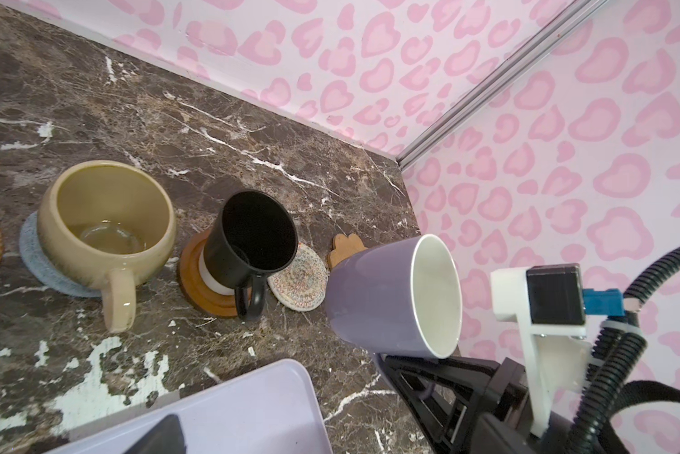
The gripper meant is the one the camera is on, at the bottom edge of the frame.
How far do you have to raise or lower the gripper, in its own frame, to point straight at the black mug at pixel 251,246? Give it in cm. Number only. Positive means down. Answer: 7
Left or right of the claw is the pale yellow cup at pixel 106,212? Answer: left
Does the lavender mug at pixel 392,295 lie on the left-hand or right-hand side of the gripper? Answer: right
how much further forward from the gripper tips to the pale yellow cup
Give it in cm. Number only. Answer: 23
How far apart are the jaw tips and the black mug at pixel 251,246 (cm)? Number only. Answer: 32
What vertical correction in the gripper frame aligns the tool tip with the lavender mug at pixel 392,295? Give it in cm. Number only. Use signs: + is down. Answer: 3
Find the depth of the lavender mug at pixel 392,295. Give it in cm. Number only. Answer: 21
